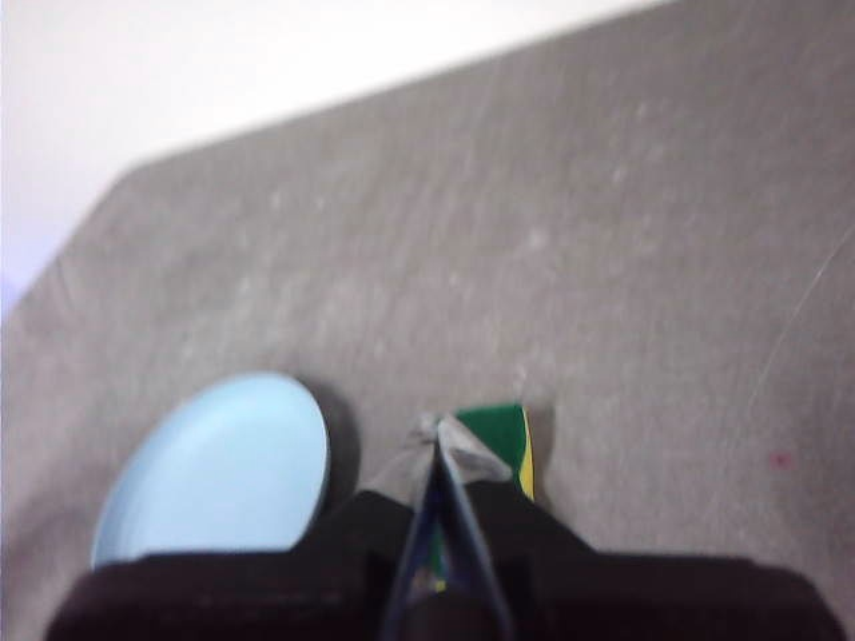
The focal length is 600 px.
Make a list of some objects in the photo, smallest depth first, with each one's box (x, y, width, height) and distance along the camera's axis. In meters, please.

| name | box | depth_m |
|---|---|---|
| green and yellow sponge | [457, 403, 77, 96] | 0.351 |
| light blue plate | [92, 373, 237, 195] | 0.463 |

